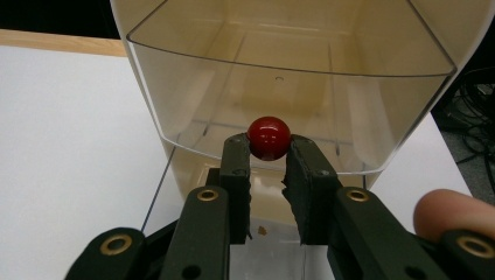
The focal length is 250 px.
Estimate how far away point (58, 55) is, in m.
0.412
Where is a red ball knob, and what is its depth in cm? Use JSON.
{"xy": [269, 137], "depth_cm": 10.5}
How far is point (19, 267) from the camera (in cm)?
19.7
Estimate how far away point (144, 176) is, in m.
0.252
